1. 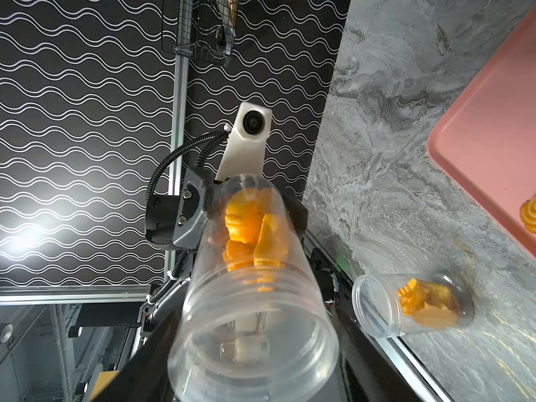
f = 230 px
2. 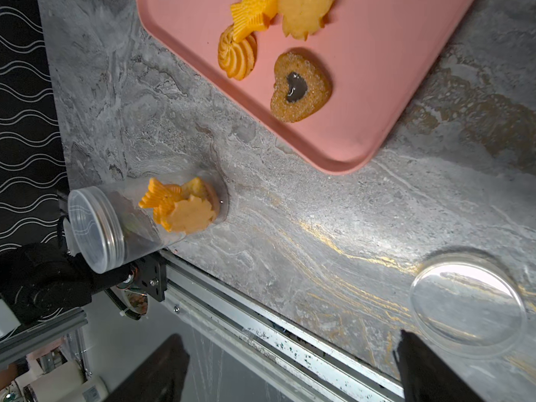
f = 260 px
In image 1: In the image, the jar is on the right.
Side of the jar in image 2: left.
